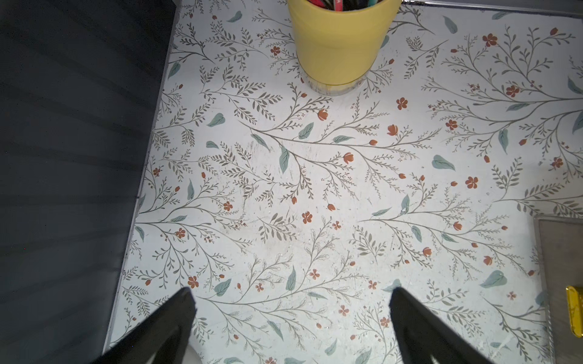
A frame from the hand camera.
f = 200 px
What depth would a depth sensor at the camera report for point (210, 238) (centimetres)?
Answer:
Its depth is about 32.7 centimetres.
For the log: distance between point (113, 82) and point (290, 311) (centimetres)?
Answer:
I get 42.4 centimetres.
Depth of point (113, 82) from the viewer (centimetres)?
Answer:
Close to 31.5 centimetres.
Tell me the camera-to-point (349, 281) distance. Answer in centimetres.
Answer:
About 29.7 centimetres.
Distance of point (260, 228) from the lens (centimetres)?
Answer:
Looks like 31.8 centimetres.
